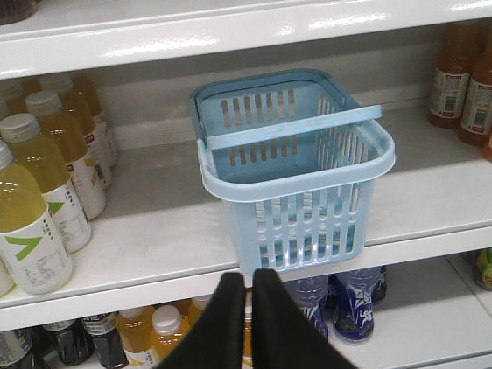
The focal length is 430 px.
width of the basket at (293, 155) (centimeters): 18.8
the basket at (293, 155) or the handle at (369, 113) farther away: basket
